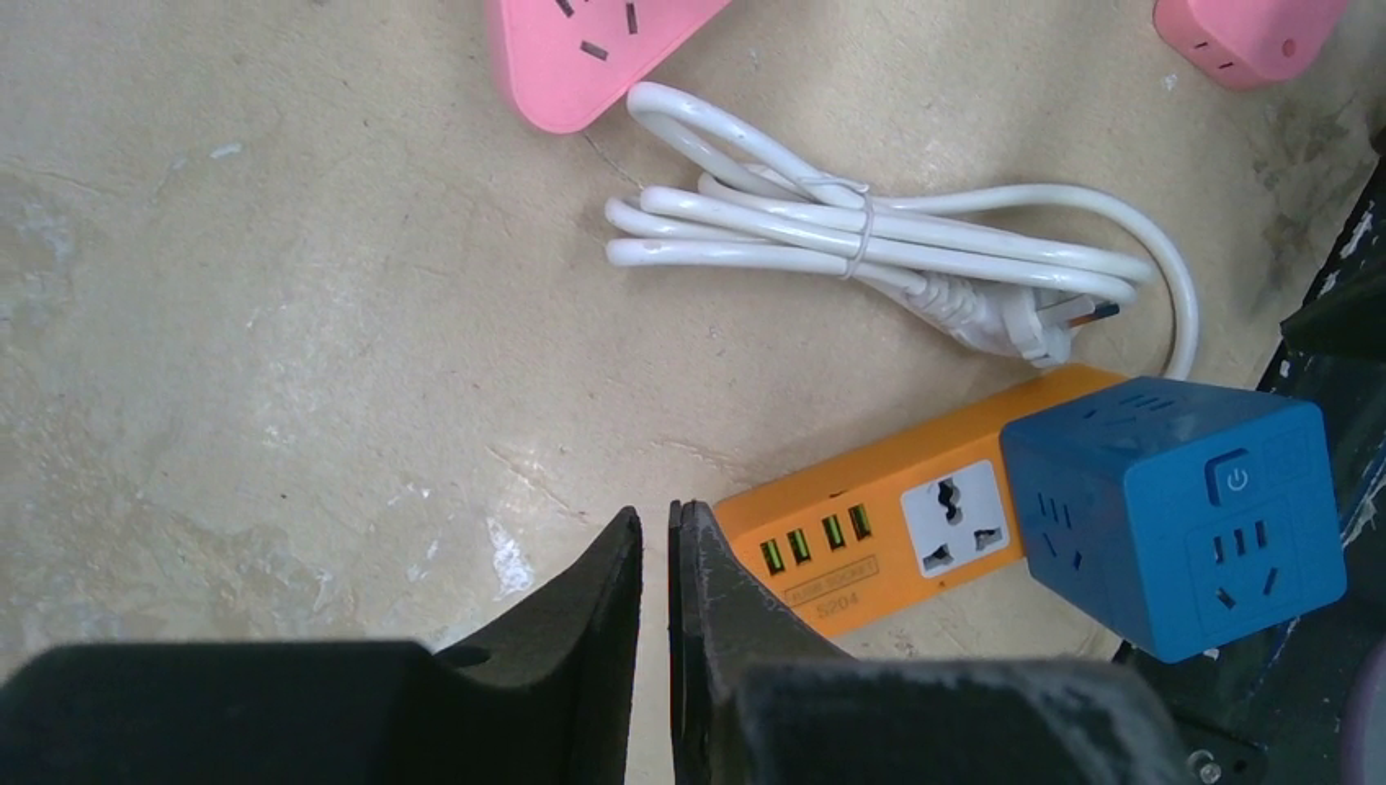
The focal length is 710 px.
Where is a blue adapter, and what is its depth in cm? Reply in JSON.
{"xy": [1171, 478], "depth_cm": 17.8}
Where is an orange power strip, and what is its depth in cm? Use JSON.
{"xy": [883, 524], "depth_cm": 23.2}
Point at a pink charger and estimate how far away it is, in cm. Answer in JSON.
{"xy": [574, 48], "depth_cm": 19.0}
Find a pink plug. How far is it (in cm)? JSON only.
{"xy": [1249, 40], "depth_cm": 23.5}
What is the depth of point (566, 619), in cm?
8.7
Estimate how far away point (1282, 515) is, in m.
0.184
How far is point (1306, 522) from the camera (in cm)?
18.5
